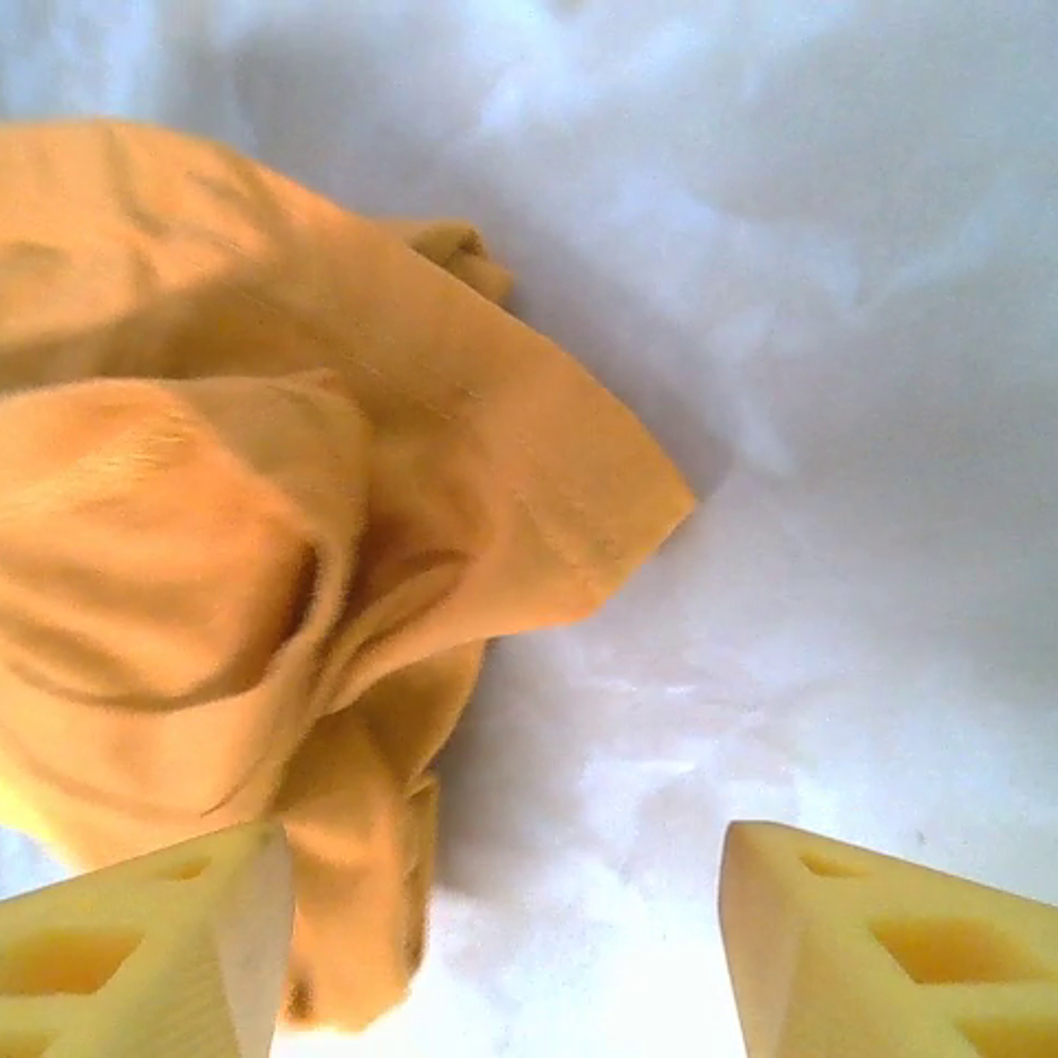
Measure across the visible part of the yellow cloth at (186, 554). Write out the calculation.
Physical size ≈ 12.6 cm
Endpoints: (31, 832), (374, 221)
Size in pixels = √((374 − 31)² + (832 − 221)²) = 701 px
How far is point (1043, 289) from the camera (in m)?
0.11
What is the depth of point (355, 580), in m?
0.14
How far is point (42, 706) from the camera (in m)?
0.15
